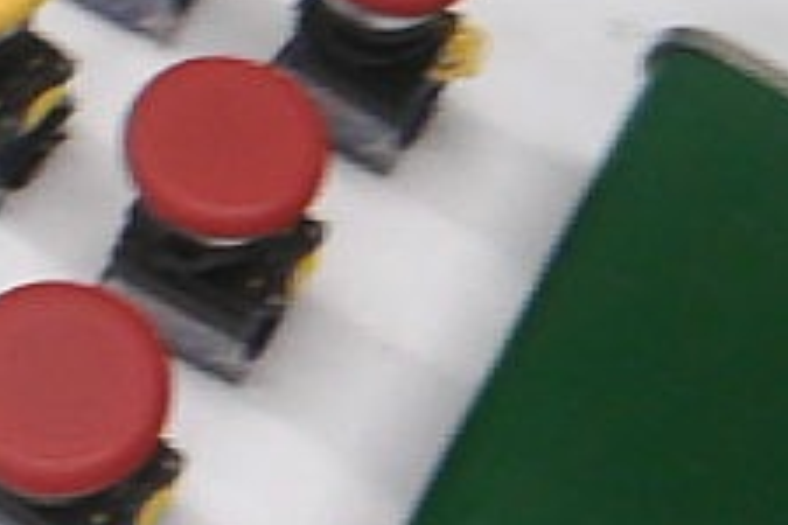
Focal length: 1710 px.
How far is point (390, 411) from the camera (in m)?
0.37
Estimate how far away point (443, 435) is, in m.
0.37
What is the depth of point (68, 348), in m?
0.29
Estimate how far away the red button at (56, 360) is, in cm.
29.7
